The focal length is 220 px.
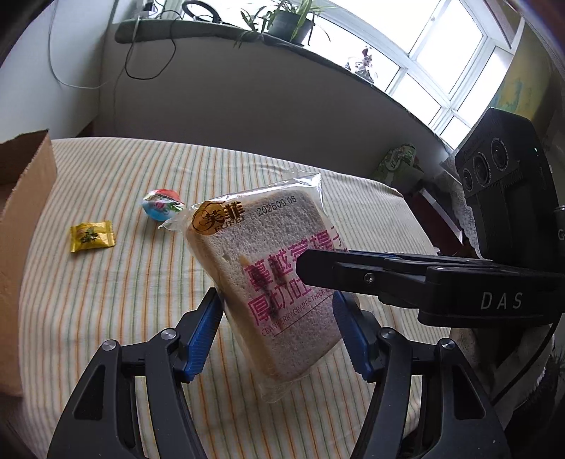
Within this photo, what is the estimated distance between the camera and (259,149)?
2.281ft

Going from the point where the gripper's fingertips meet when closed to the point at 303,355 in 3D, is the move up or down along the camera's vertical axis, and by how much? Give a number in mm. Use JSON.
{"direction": "down", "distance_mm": 30}

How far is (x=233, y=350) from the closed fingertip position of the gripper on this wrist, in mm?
59

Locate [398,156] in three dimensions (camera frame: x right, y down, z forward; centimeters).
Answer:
(48.5, -31.6, 74.4)

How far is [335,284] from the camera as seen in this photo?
88 mm

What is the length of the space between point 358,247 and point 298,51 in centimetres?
57.4

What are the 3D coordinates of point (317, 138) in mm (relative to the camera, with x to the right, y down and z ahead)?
(140, -339, 703)

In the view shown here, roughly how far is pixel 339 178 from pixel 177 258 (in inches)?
11.69

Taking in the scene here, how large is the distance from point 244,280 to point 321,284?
0.036 meters

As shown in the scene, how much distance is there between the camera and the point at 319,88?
558 millimetres

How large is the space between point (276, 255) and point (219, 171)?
7.44 inches

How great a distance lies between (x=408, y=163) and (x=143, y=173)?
0.896m

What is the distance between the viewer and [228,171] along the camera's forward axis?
26.4cm

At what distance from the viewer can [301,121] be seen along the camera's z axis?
25.32 inches

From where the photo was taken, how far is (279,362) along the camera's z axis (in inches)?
3.83

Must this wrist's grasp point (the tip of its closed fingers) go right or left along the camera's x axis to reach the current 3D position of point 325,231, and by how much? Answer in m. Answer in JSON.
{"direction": "right", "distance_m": 0.028}

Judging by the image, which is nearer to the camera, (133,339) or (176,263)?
(133,339)

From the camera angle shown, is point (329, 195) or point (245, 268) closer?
point (245, 268)

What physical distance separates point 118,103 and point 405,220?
0.818 metres

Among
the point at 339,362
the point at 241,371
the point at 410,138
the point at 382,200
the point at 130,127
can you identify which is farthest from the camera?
the point at 410,138

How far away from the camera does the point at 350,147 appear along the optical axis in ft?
2.478

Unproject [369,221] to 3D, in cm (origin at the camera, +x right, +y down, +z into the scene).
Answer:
(14.3, -2.0, 31.8)

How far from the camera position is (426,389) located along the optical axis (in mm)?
51

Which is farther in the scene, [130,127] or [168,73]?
[130,127]

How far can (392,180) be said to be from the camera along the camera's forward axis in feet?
2.627

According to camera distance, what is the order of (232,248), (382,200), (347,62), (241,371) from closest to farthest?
(232,248)
(241,371)
(382,200)
(347,62)

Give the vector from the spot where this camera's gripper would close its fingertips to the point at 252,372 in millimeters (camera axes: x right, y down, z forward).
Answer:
(-18, 65, 3)
